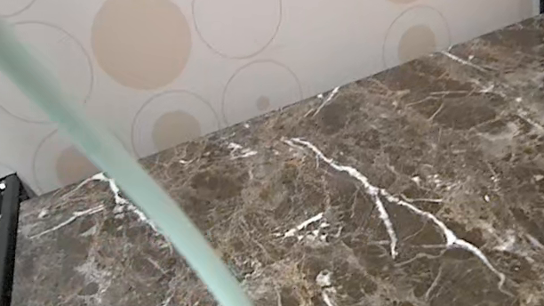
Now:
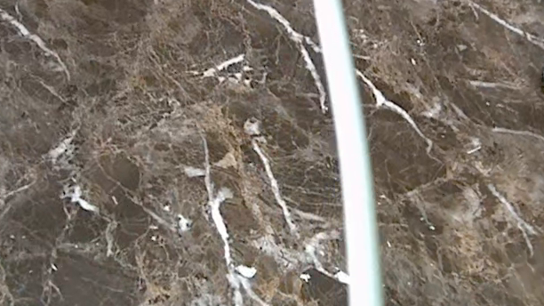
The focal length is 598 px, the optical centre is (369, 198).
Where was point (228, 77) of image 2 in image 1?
[307, 235]
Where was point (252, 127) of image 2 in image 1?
[323, 279]
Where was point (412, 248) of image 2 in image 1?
out of view
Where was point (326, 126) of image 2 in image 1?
[395, 271]
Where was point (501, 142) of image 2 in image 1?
out of view
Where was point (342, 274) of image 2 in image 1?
out of view
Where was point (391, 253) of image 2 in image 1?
out of view
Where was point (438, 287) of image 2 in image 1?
out of view
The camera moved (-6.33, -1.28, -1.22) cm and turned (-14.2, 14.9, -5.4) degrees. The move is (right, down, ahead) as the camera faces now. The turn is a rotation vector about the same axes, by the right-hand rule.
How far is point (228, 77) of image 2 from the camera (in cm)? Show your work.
In image 1: (307, 235)
Lens distortion: small, but non-square pixels can throw off triangulation
Depth by eye ≈ 46.8 cm
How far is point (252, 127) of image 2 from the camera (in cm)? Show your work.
In image 1: (323, 279)
Lens distortion: small
Without the rotation = (323, 279) rotated by (14.2, -14.9, 5.4) degrees = (158, 117)
Shift in x = 158 - 252 = -94 px
Pixels from centre = 158 - 369 = -211 px
Depth = (focal length · move right - pixels from centre · move ahead) / shift = (598 · (-6.33) - (-211) · (-1.22)) / (-94) = (-3785.34 - 257.42) / (-94) = -4042.76 / (-94) = 43.0 cm
